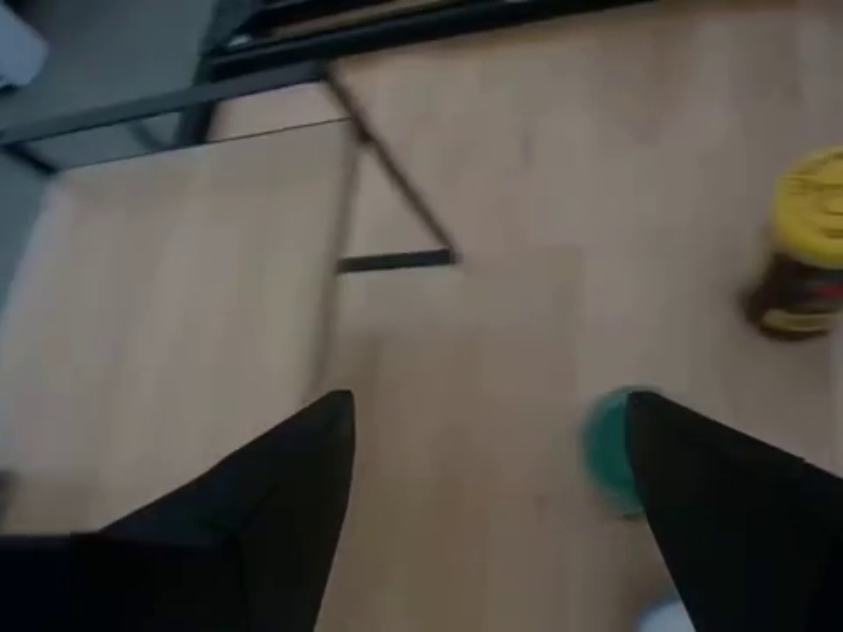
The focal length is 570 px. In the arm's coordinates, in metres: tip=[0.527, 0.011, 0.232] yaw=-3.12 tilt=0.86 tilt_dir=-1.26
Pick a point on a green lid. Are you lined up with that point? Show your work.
Green lid: at (612, 452)
Going straight down, the gripper lands at: (594, 535)
Gap right in the picture ~ 0.017 m
Gap up in the picture ~ 0.018 m
Picture right, in the arm's axes = (cos(yaw), sin(yaw)) = (cos(-3.12), sin(-3.12)) = (-1.000, -0.022)
Picture up, in the arm's axes = (-sin(yaw), cos(yaw)) = (0.022, -1.000)
Move = gap right * picture right + gap up * picture up = 0.017 * (-1.000, -0.022) + 0.018 * (0.022, -1.000) = (-0.017, -0.018) m
Goal = tip + move = (0.527, 0.011) + (-0.017, -0.018) = (0.510, -0.007) m
Distance to move = sqrt((-0.017)**2 + (-0.018)**2) = 0.025 m
Lined up (within 0.02 m)? 0.025 >= 0.02, so no
